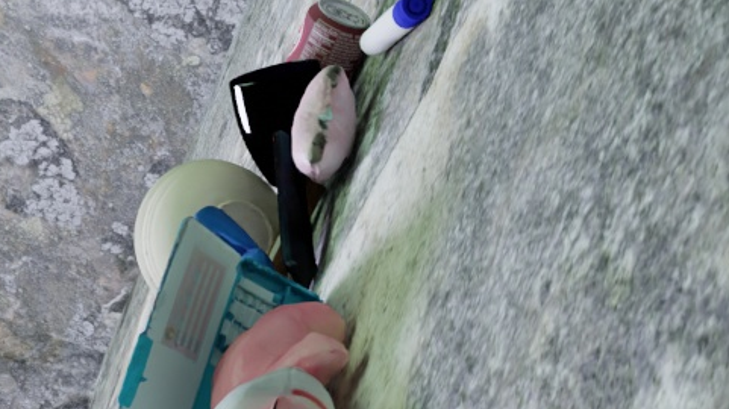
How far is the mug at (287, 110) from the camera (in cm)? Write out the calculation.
Endpoints: (233, 113), (357, 113)
Physical size ≈ 11.1 cm
Size in the image = 357 - 233 = 124 px
Focal length ≈ 1390 px
Distance from the camera = focal length · physical size / size in the image = 1390 · 11.1 / 124 = 124.4 cm
